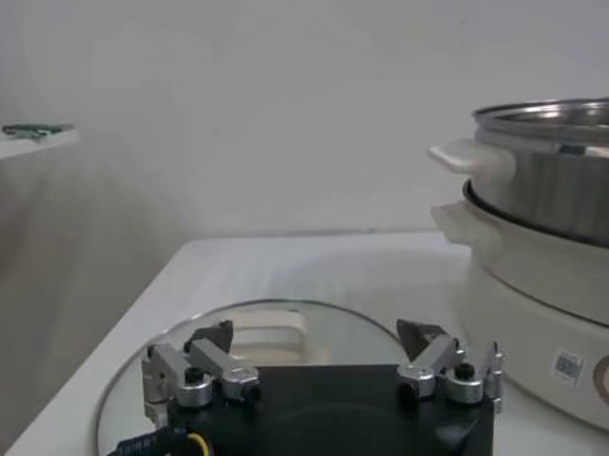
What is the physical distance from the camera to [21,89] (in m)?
0.667

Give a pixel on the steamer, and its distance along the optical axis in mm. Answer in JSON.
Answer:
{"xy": [589, 186], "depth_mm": 252}

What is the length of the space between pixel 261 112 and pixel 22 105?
16.05 inches

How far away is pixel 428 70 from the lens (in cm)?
62.6

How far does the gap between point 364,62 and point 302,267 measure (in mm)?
326

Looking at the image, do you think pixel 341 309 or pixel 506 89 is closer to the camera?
pixel 341 309

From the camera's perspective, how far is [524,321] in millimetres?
318

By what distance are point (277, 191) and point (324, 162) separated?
94 millimetres

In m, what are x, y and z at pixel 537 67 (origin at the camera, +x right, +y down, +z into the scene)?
(0.350, -0.241, 0.617)

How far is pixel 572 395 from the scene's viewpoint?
29.5cm

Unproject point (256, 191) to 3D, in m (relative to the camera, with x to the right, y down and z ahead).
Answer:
(-0.084, -0.063, 0.704)

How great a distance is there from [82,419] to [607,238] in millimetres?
414

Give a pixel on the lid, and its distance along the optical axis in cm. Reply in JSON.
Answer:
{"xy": [267, 328], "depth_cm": 33.2}

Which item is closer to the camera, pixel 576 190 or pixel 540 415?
pixel 576 190

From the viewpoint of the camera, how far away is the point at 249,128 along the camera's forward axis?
0.670m

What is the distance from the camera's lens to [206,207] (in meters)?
0.718

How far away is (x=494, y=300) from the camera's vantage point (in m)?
0.347

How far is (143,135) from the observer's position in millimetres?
683

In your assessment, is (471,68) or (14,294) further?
(14,294)
